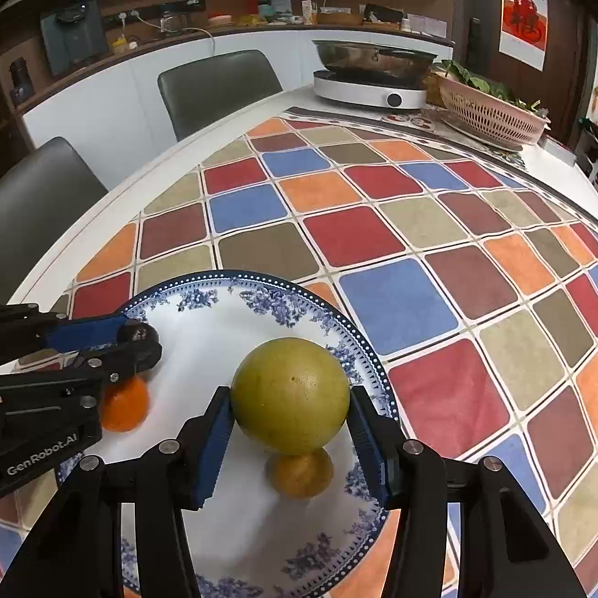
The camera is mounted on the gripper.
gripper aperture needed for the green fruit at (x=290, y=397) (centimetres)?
around 4.7 cm
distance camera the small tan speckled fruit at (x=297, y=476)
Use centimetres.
around 11.3 cm
